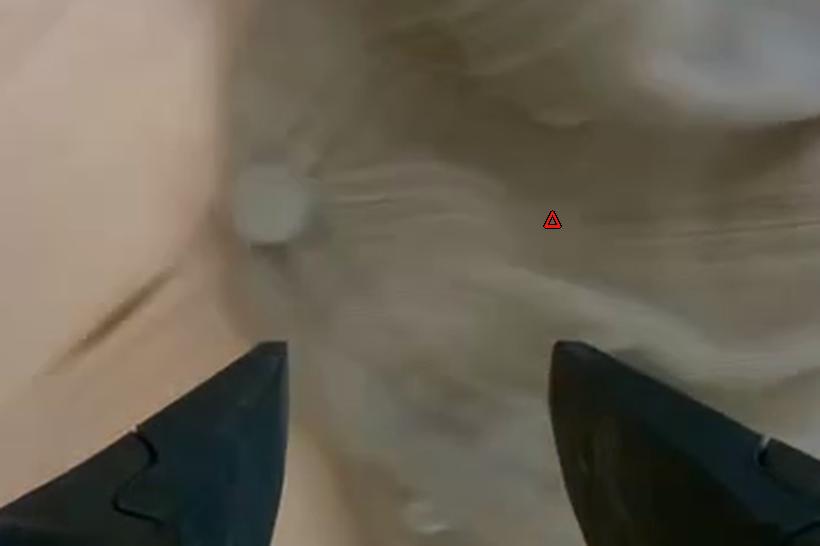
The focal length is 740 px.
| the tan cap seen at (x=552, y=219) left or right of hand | Right. |
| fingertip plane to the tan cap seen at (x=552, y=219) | 2.7 in. |
